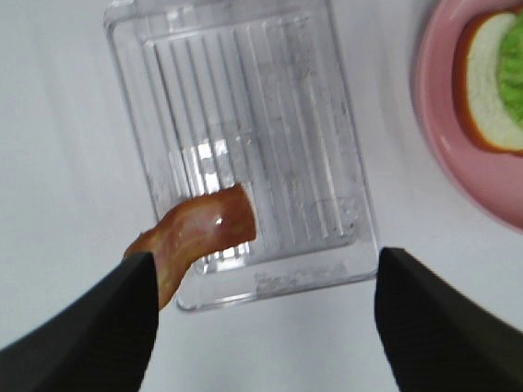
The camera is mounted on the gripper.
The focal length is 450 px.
Question: The plate at (517,189) stays put; if you carried the container at (231,67) there, would you move it right or left across the image?
(A) left (B) right
Answer: B

Question: Regarding the picture, is the plate at (517,189) down or up from the container at (231,67)?
(A) down (B) up
Answer: A

Question: Would the fingertips overshoot the plate at (517,189) if the gripper advanced 40 centimeters?
(A) No (B) Yes
Answer: B

Question: Would 10 centimeters of travel straight ahead put the fingertips short of the container at (231,67)?
(A) Yes (B) No
Answer: A

